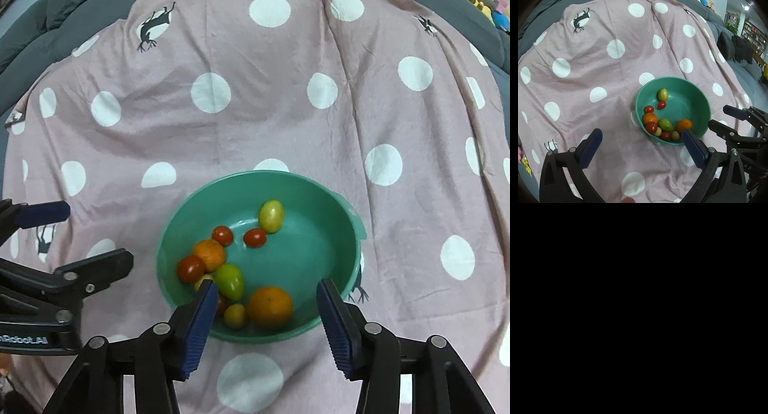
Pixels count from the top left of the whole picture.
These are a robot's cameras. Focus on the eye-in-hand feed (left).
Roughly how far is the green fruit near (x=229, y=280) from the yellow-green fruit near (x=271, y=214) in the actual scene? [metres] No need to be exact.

0.10m

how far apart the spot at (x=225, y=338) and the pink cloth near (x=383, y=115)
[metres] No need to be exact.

0.39m

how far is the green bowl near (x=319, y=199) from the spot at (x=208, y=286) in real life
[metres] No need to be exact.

0.19m

